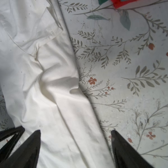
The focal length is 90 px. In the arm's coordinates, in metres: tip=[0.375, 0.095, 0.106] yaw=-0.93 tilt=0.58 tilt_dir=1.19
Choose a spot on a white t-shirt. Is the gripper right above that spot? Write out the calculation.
White t-shirt: at (48, 87)
Spot straight below the gripper: (90, 111)
Gap right in the image ≈ -0.086 m
Gap up in the image ≈ 0.042 m
Image right, in the arm's axes = (cos(yaw), sin(yaw)) = (cos(-0.93), sin(-0.93)) = (0.598, -0.802)
Image up, in the arm's axes = (-sin(yaw), cos(yaw)) = (0.802, 0.598)
Move = gap right * image right + gap up * image up = -0.086 * (0.598, -0.802) + 0.042 * (0.802, 0.598) = (-0.018, 0.094) m
New position = tip + move = (0.375, 0.095) + (-0.018, 0.094) = (0.357, 0.189) m
Distance to move = sqrt((-0.018)^2 + 0.094^2) = 0.096 m
Lined up (within 0.02 m)? 0.096 >= 0.02, so no
